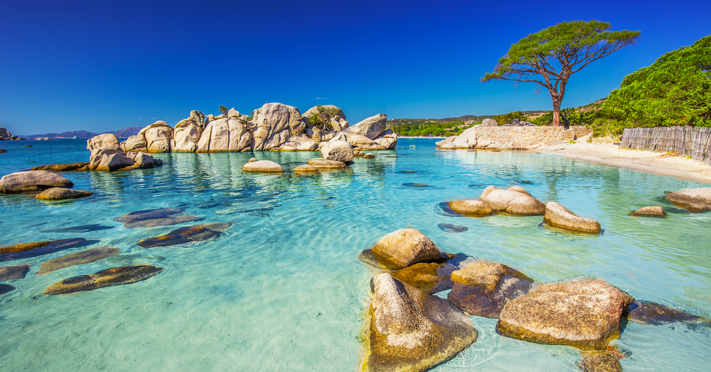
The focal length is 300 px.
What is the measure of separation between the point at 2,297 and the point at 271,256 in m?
3.68

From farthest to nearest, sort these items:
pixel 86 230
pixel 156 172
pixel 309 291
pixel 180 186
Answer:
pixel 156 172 → pixel 180 186 → pixel 86 230 → pixel 309 291

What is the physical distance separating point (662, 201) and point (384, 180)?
34.1ft

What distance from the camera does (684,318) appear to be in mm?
3613

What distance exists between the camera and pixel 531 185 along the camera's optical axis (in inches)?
531

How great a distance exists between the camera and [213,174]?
721 inches

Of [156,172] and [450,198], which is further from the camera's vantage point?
[156,172]

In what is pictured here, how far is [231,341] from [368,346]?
154 centimetres

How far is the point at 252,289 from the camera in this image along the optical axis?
14.9ft

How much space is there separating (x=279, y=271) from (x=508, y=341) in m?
3.52

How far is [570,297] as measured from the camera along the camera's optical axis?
11.4 ft

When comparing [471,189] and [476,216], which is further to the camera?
[471,189]

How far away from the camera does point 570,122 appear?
39.7 meters

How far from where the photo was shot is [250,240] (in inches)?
260

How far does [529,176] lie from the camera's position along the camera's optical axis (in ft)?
53.8

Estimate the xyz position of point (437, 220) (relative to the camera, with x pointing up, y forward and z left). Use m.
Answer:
(-0.94, 8.09, -2.21)

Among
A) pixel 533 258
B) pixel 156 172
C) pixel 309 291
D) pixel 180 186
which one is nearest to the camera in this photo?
pixel 309 291

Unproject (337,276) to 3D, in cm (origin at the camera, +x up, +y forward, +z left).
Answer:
(-150, 495, 30)

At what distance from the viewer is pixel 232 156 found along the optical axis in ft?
108

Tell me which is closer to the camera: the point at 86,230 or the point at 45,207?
the point at 86,230

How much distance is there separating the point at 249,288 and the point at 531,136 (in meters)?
41.9

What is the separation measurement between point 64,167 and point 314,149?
2765 cm

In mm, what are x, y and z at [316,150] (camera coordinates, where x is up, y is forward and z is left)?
(5108, 43469, 5623)
